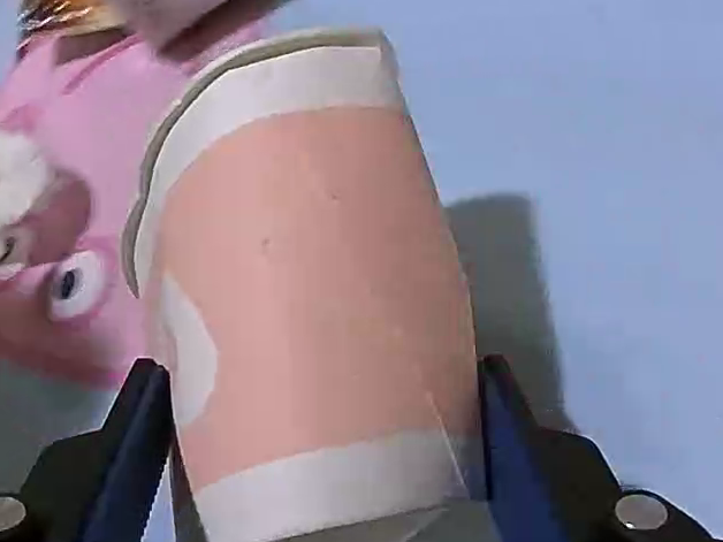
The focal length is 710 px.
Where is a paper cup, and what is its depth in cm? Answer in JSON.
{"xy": [295, 275], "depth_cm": 10.2}
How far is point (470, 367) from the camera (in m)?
0.106
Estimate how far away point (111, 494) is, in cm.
8.2
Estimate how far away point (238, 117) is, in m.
0.117
